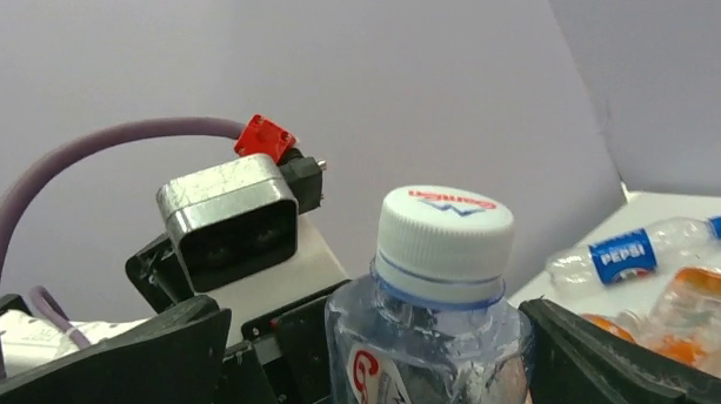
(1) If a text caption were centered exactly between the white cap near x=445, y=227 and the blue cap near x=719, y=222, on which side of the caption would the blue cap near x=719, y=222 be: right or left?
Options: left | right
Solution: right
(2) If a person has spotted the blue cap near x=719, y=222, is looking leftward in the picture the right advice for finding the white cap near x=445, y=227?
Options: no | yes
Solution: yes
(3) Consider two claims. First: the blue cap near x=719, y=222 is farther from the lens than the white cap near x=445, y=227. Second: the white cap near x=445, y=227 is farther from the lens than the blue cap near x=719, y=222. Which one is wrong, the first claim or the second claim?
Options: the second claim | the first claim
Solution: the second claim
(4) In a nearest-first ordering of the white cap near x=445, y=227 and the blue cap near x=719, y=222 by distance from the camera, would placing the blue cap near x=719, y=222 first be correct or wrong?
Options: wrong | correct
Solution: wrong
